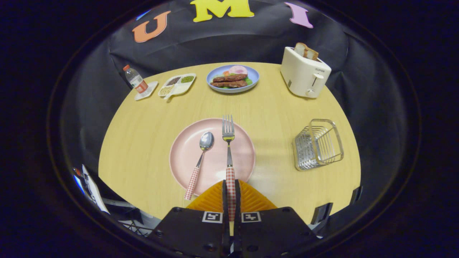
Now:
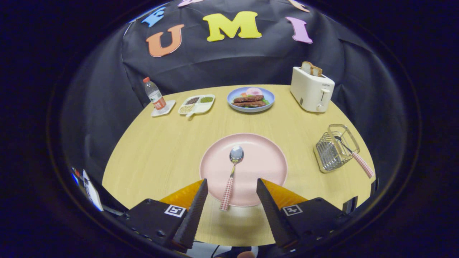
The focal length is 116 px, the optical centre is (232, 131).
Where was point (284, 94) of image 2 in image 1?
[272, 73]
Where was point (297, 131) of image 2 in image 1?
[277, 118]
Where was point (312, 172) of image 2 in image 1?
[286, 168]
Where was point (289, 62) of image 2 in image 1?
[284, 42]
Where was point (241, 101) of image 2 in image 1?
[221, 81]
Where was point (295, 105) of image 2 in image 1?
[283, 86]
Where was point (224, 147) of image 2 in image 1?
[196, 132]
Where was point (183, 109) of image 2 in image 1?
[163, 90]
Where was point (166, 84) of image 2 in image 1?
[151, 65]
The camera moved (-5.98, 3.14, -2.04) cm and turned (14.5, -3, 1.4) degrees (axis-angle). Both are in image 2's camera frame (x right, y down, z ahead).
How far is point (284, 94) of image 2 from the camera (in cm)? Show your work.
Same point in image 1: (272, 73)
Lens distortion: too large to triangulate
Depth by eye ≈ 51.1 cm
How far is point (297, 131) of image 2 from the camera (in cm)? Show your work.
Same point in image 1: (277, 118)
Lens distortion: too large to triangulate
Depth by eye ≈ 33.5 cm
